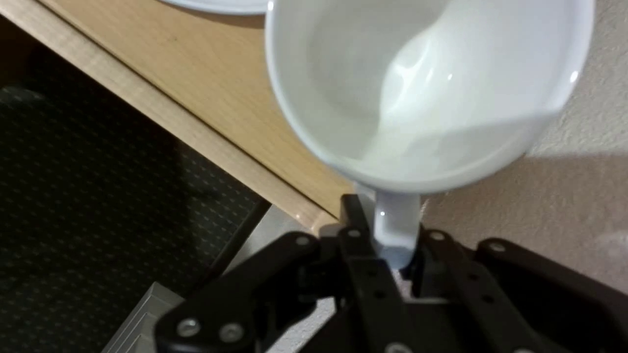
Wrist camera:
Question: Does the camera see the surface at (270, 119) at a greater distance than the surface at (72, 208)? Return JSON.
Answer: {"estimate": false}

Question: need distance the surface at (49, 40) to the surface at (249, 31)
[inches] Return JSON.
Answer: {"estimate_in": 4.4}

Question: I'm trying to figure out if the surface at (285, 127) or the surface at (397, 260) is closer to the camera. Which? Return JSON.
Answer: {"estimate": "surface at (397, 260)"}

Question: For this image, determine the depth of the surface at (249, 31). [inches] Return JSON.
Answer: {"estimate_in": 8.5}

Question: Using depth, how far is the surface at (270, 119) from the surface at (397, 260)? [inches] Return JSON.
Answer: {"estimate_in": 5.2}

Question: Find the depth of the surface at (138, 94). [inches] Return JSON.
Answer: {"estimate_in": 8.6}

